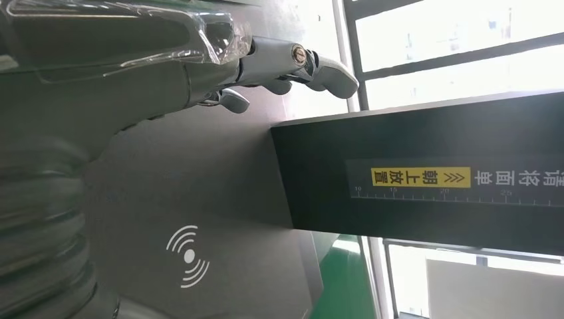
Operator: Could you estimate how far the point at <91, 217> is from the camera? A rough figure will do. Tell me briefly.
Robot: About 18 cm from the camera.
